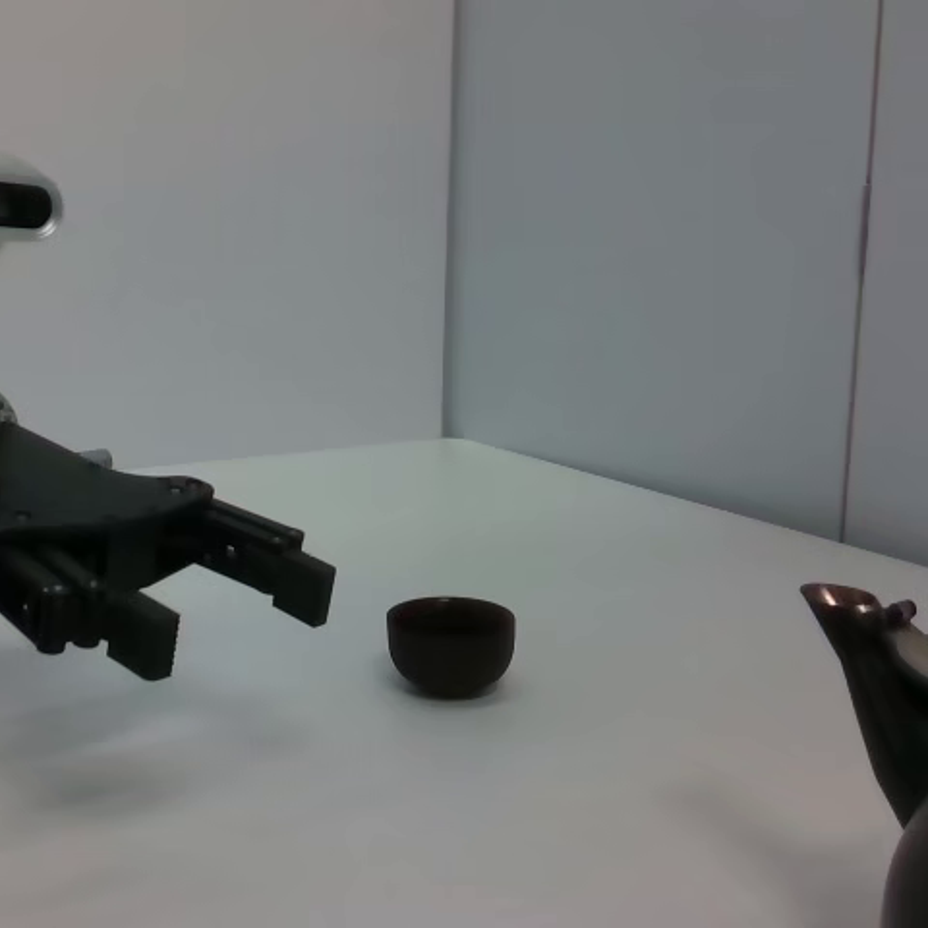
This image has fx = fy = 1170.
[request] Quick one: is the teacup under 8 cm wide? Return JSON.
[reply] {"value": true}
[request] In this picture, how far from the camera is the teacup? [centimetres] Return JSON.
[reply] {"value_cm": 44.6}
